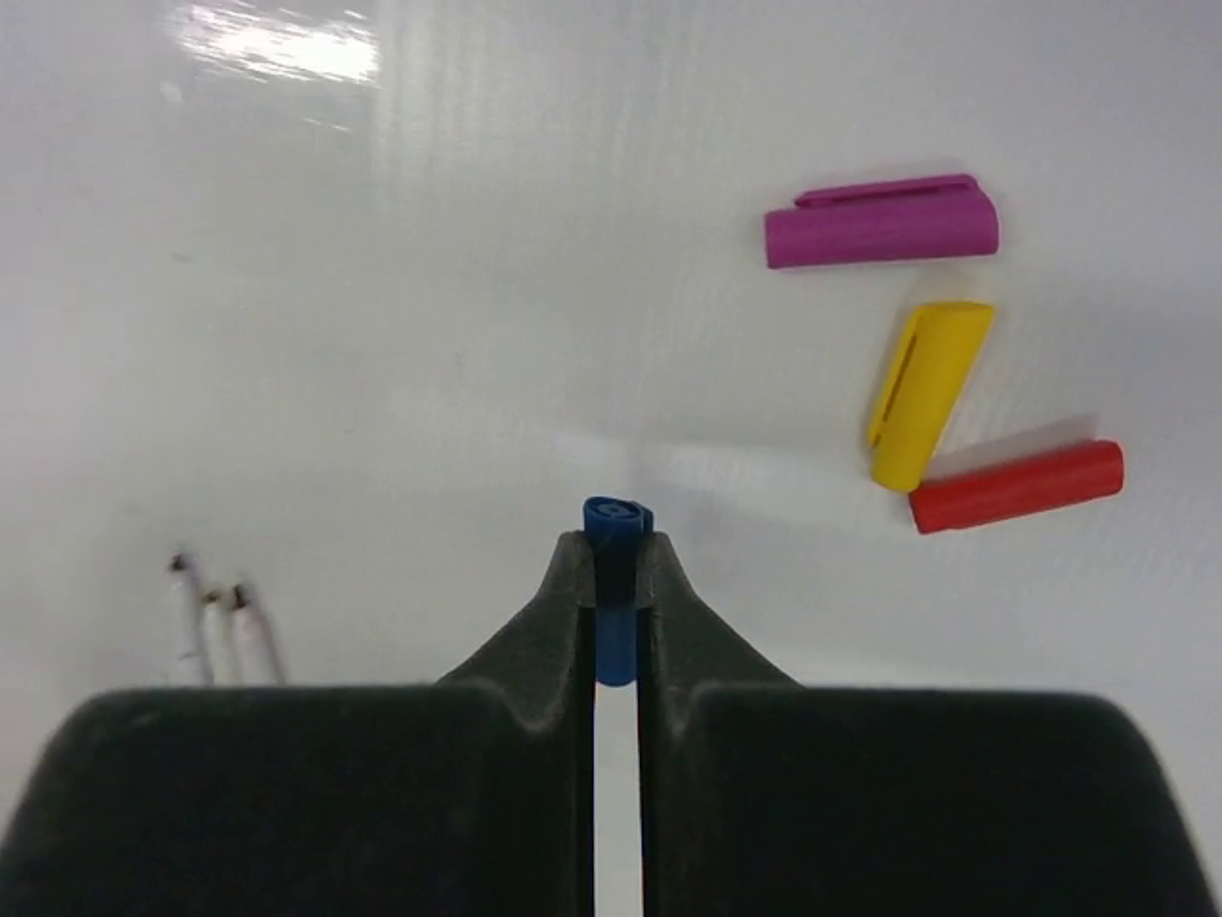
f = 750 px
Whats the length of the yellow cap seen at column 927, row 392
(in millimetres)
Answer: about 41 millimeters
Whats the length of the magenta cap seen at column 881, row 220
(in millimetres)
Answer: about 41 millimeters
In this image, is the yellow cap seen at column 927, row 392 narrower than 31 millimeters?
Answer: yes
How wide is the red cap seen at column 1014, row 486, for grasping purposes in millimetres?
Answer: about 12 millimeters
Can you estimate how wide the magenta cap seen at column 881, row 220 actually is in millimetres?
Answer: about 14 millimeters
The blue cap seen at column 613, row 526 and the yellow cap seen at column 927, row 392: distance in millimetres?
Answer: about 68 millimeters
